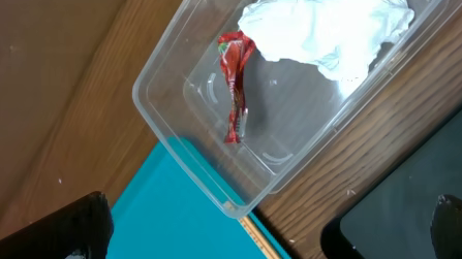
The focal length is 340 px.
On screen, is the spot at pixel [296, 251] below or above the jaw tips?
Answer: In the photo, the spot at pixel [296, 251] is below the jaw tips.
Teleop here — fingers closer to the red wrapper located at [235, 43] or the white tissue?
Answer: The answer is the white tissue.
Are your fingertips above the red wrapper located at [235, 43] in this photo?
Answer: No.
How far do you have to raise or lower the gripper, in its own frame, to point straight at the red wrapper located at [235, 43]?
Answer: The gripper should go 4.6 cm down.
